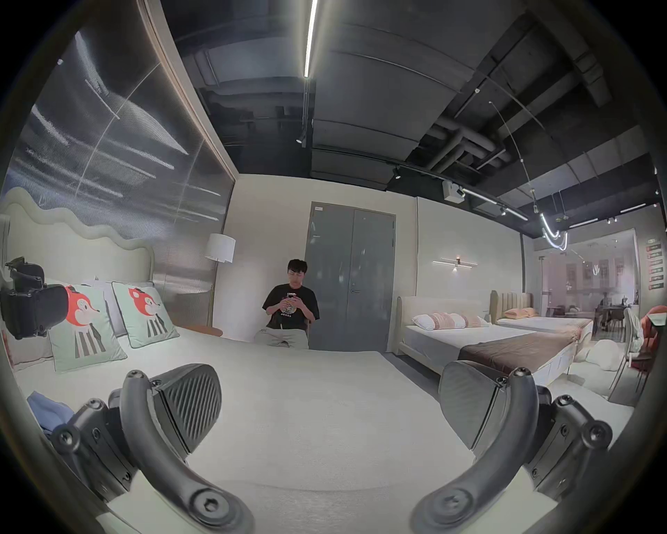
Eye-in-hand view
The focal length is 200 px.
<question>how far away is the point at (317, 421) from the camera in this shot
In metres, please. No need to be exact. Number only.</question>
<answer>0.5</answer>
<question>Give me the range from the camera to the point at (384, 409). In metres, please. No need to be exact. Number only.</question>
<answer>0.6</answer>
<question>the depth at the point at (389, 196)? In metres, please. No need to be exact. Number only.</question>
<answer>3.3</answer>
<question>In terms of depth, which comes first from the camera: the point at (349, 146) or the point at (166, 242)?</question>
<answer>point at (166, 242)</answer>
